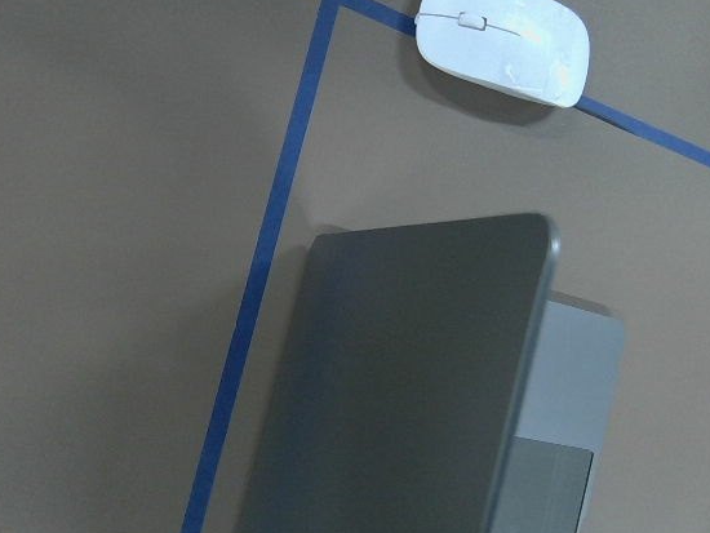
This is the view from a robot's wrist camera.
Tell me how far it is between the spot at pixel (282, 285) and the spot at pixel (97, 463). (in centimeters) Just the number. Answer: 12.2
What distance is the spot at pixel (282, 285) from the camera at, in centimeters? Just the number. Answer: 31.2
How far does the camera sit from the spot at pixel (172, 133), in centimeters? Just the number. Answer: 29.3
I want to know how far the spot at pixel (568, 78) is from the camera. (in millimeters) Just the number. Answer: 339
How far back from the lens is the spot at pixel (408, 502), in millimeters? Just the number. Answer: 163
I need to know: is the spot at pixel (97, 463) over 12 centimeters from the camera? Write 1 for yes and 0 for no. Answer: 1
